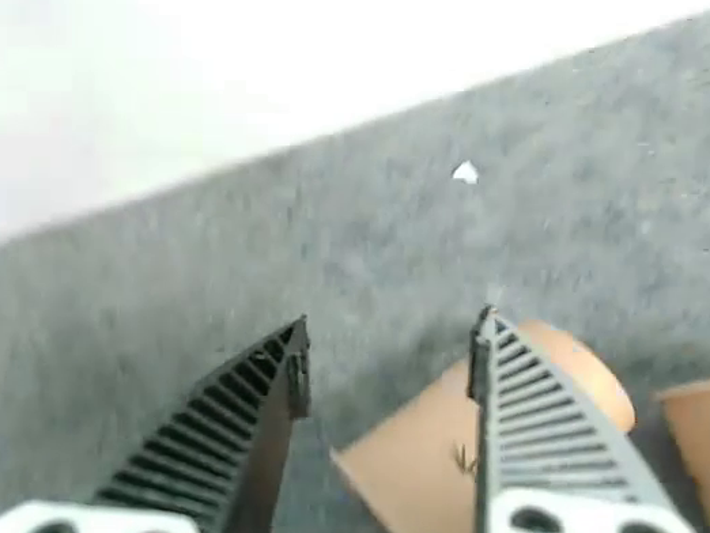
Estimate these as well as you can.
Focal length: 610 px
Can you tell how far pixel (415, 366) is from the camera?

27.4 centimetres from the camera.

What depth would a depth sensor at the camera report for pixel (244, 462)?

Close to 9.3 centimetres.

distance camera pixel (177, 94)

The camera is 31.8 centimetres from pixel (177, 94).

